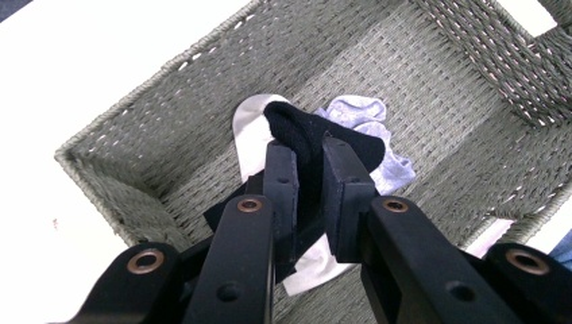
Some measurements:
Input: Pick the farther one: the spot at <91, 153> or the spot at <197, 158>.
Output: The spot at <197, 158> is more distant.
Input: Judge whether the spot at <113, 18> lies more than 20 inches away from the camera. Write 1 for yes and 0 for no.
Output: 0
Input: For this image, determine the depth of the spot at <381, 85>.
Output: I'd say 13.1 inches.
Input: distance from the spot at <91, 153> to the spot at <552, 138>?
Output: Best guess: 16.3 inches.
Input: How far away from the viewer does the spot at <72, 141> sit?
Output: 7.8 inches from the camera.
Input: What distance separates the spot at <552, 138> from the camera?
Output: I'd estimate 11.3 inches.
Input: How far apart, point to point, are the spot at <390, 173> and the spot at <72, 141>?
Output: I'd say 10.5 inches.
